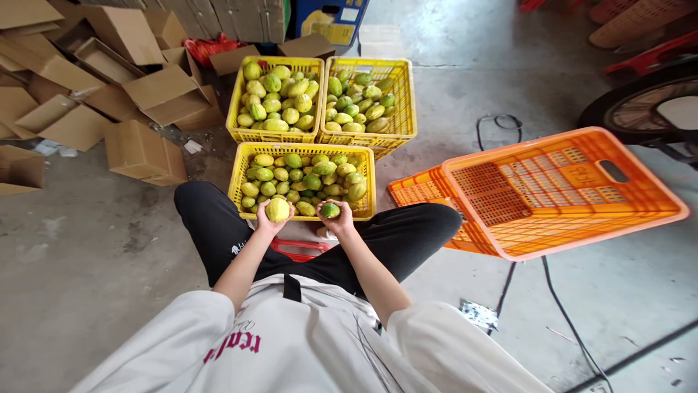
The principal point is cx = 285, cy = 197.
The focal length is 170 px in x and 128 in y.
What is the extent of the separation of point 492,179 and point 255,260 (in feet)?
4.064

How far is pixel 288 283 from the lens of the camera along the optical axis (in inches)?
12.20

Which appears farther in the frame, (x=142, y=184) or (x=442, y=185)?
(x=142, y=184)

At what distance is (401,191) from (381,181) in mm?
114

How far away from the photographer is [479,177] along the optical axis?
848mm

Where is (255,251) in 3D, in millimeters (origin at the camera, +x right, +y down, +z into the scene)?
(-68, 161, 381)

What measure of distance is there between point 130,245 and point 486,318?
1652mm

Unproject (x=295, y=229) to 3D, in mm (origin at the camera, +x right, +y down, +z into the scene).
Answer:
(46, 201, 791)

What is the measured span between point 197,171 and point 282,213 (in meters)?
0.698

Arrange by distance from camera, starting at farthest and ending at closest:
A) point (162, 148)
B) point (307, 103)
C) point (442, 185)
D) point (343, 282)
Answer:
point (162, 148), point (307, 103), point (442, 185), point (343, 282)

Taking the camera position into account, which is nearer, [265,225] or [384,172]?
[265,225]

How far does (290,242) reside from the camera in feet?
2.331

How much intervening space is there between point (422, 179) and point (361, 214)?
294 millimetres

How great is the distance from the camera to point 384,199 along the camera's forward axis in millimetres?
812

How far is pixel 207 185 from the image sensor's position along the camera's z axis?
429mm

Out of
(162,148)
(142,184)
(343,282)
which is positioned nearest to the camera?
(343,282)

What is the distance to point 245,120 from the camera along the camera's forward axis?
0.671m

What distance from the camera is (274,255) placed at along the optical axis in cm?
42.7

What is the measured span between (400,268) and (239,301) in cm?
33.5

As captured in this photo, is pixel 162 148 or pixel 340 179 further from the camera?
pixel 162 148

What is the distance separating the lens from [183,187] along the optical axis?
1.316 feet

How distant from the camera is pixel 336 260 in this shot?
396mm

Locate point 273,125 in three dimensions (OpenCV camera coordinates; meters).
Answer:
(-0.044, -0.346, 0.618)
